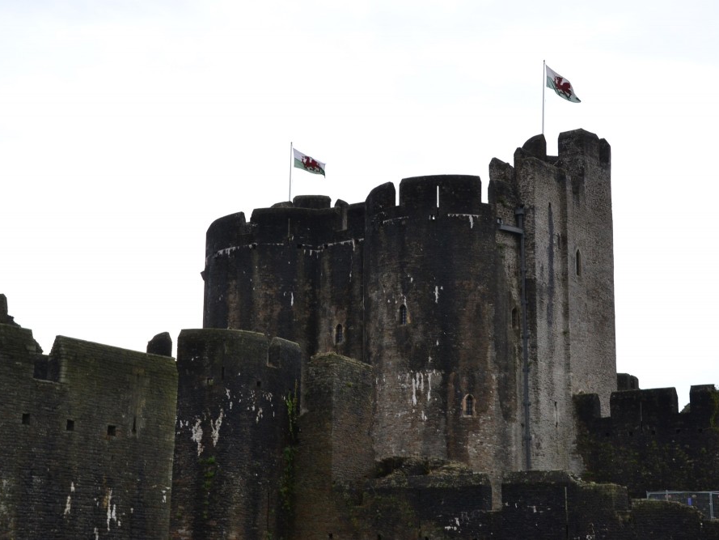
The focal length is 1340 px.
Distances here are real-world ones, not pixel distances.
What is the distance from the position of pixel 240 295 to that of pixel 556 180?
11.2 metres

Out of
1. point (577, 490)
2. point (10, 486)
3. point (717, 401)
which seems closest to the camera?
point (10, 486)

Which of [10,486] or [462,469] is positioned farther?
[462,469]

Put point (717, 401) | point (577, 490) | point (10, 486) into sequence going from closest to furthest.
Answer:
1. point (10, 486)
2. point (577, 490)
3. point (717, 401)

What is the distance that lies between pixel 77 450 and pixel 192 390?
19.6ft

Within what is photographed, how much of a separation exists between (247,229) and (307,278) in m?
2.81

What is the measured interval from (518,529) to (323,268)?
16.1 m

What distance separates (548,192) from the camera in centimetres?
4380

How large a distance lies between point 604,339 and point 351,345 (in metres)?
8.69

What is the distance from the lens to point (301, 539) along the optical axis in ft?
104

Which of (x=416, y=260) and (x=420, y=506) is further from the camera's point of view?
(x=416, y=260)

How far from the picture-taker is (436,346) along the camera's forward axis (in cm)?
4031

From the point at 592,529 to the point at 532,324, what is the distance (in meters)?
12.9

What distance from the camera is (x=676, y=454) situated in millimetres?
39556

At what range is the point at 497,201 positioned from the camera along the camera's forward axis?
42.1m

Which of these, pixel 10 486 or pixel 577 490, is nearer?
pixel 10 486

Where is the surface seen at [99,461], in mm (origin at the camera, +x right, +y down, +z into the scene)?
(-4917, 3604, 25238)

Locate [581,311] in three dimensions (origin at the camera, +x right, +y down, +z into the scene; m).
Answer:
(7.30, 1.36, 44.25)

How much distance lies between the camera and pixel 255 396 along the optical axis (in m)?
31.2

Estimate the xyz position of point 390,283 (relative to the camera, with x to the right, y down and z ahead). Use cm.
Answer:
(95, 43, 4145)

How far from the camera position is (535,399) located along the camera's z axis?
41508 millimetres

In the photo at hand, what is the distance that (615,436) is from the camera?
1628 inches

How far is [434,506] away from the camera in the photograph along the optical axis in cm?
3107
